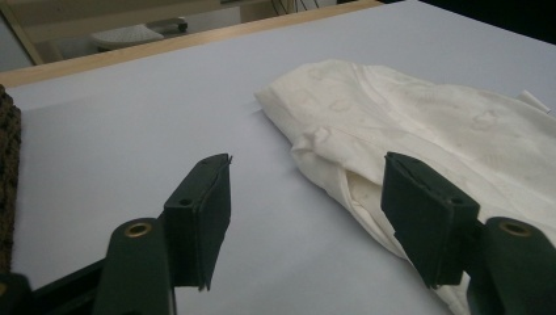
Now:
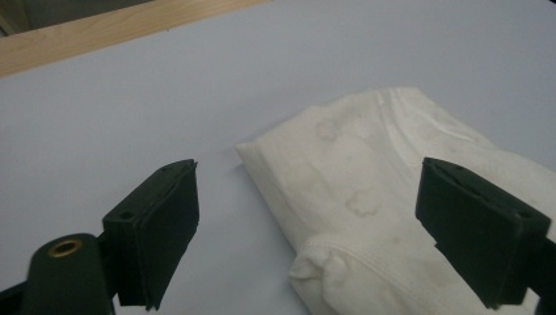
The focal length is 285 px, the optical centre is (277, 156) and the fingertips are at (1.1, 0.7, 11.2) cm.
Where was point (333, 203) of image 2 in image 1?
[320, 107]
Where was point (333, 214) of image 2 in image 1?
[320, 112]
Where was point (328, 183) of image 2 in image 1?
[317, 98]
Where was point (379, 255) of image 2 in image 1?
[350, 127]
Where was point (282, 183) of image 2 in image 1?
[286, 102]
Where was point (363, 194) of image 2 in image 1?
[340, 102]
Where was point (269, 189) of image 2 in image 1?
[277, 112]
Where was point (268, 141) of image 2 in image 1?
[276, 82]
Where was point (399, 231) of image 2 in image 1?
[364, 116]
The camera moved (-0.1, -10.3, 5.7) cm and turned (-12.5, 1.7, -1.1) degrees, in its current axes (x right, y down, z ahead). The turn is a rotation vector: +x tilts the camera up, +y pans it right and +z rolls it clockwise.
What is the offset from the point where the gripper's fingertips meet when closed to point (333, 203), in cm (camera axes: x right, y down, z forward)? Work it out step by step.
Same point in image 1: (320, 107)
Lens distortion: small
Corrected for the turn = (320, 107) rotated by (12.5, -1.7, 1.1) degrees = (315, 41)
Disparity in y = 41 − 203 = -162 px
Pixels from centre = 41 − 156 = -115 px
Depth = (focal length × move down − pixels from centre × move ahead) / disparity = (285 × (-10.3) − (-115) × 5.7) / (-162) = (-2935.5 − (-655.5)) / (-162) = -2280 / (-162) = 14.1 cm
Right of the camera = (x − centre x) × depth / focal length = (333 − 277) × 14.1 / 285 = 2.8 cm
Down from the camera = (y − centre y) × depth / focal length = (203 − 156) × 14.1 / 285 = 2.3 cm
Offset = (right, down, depth) − fingertips = (2.8, 2.3, 14.1) − (1.1, 0.7, 11.2) = (1.7, 1.6, 2.9) cm
Is that point where the fingertips would close? no
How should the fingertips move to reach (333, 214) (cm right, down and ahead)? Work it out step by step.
Same point in image 1: (320, 112)
Lens distortion: small
Corrected for the turn = (320, 112) rotated by (12.5, -1.7, 1.1) degrees = (315, 46)
Disparity in y = 46 − 214 = -168 px
Pixels from centre = 46 − 156 = -110 px
Depth = (focal length × move down − pixels from centre × move ahead) / disparity = (285 × (-10.3) − (-110) × 5.7) / (-168) = (-2935.5 − (-627)) / (-168) = -2308.5 / (-168) = 13.7 cm
Right of the camera = (x − centre x) × depth / focal length = (333 − 277) × 13.7 / 285 = 2.7 cm
Down from the camera = (y − centre y) × depth / focal length = (214 − 156) × 13.7 / 285 = 2.8 cm
Offset = (right, down, depth) − fingertips = (2.7, 2.8, 13.7) − (1.1, 0.7, 11.2) = (1.6, 2.1, 2.5) cm
Is that point where the fingertips would close? no
